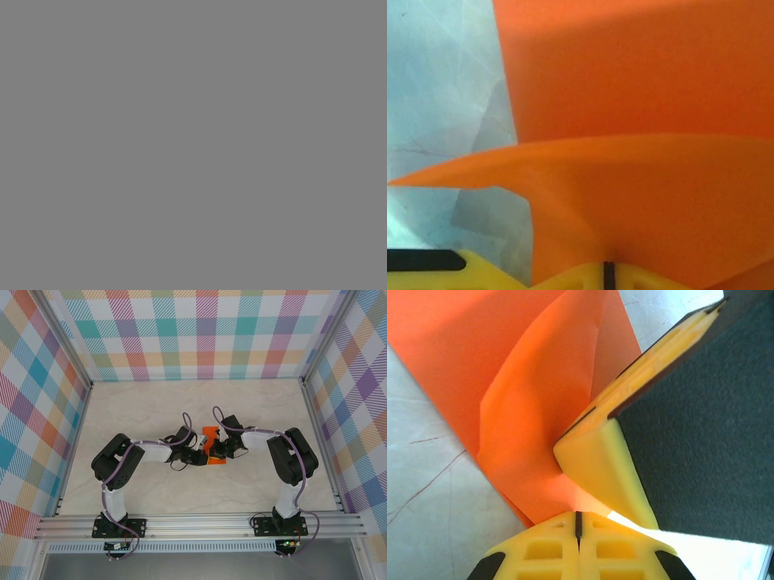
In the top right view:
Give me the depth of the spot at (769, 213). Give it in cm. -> 6.5 cm
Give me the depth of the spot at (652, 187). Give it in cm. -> 7.5 cm
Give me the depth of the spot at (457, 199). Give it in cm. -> 13.3 cm
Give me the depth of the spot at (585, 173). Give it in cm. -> 8.4 cm
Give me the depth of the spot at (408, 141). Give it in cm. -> 14.0 cm
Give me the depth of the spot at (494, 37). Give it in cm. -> 9.2 cm
